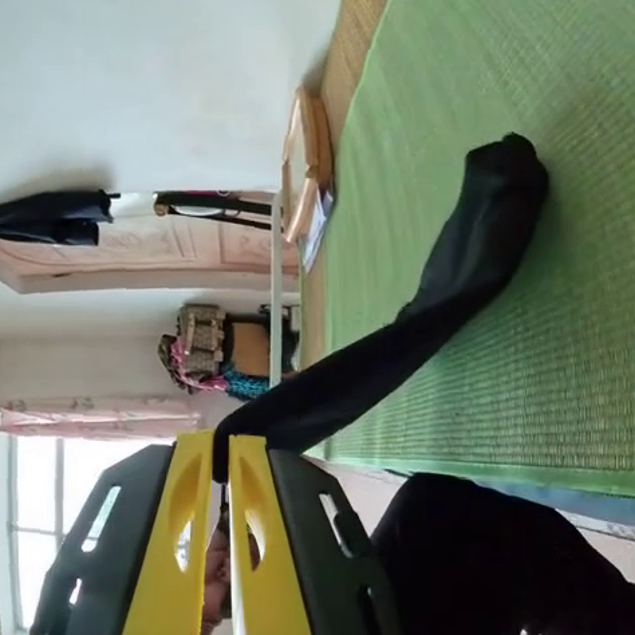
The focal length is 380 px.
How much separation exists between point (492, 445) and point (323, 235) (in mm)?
1179

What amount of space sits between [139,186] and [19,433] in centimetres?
373.0

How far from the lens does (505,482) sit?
0.38 meters

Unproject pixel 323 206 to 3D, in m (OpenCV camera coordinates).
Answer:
(0.032, -0.400, 1.407)

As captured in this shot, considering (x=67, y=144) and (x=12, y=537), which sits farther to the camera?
(x=12, y=537)

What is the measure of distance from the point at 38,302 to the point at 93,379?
4.277ft

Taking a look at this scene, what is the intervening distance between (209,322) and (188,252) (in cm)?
82.3

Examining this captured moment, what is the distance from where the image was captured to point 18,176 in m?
1.63

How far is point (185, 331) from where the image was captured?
3.50 meters

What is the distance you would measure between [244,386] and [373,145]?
10.284ft

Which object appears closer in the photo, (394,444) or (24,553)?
(394,444)

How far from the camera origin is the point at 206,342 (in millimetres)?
3494

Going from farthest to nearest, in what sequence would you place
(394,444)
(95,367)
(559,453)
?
(95,367)
(394,444)
(559,453)

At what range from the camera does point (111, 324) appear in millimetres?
3987

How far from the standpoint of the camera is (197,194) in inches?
86.10

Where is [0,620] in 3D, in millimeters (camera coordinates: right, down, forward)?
(-4256, 3885, 2718)

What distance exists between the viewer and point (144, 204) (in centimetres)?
225.6

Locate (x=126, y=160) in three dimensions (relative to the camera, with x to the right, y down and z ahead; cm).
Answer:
(-89.7, -86.4, 176.8)

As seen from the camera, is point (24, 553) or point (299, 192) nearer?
point (299, 192)

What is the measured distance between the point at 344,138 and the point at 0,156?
1.63 meters

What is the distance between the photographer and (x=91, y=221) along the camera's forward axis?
2048mm

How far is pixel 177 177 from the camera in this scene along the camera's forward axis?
6.473 ft

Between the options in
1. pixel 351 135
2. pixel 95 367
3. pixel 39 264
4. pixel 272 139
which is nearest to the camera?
pixel 351 135
